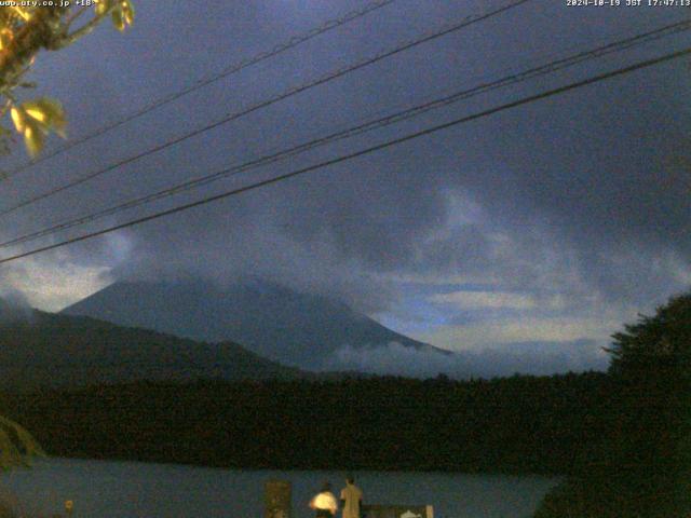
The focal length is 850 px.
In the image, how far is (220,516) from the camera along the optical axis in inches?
789

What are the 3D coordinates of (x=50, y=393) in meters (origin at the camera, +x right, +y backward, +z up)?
(-13.53, -38.78, -6.16)

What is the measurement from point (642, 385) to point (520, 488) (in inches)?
418

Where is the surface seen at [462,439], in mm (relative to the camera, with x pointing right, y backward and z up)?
(4013, -29000, -6194)

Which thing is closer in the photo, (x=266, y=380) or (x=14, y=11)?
(x=14, y=11)

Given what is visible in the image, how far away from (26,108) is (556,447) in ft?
81.7

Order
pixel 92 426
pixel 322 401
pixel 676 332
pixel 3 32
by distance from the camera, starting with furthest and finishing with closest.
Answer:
pixel 92 426 > pixel 322 401 > pixel 676 332 > pixel 3 32

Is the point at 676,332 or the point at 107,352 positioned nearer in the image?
the point at 676,332

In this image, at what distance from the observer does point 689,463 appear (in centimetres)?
1190

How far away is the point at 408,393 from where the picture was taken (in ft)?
97.8

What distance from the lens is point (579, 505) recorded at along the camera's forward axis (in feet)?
41.9

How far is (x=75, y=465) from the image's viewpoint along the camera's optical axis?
34.2m

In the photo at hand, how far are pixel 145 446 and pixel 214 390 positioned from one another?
4.16 metres

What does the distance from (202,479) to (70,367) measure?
41.4m

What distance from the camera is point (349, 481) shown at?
13062 millimetres

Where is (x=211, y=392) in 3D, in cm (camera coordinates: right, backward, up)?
(-541, -3406, -536)

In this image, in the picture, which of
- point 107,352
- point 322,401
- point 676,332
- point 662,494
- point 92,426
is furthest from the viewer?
point 107,352

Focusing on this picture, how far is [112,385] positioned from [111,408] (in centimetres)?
100

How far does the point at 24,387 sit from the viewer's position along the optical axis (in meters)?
47.2

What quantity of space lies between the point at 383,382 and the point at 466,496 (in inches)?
327

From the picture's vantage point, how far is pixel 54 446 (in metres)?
38.1

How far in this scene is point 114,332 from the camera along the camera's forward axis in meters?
73.5

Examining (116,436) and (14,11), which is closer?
(14,11)
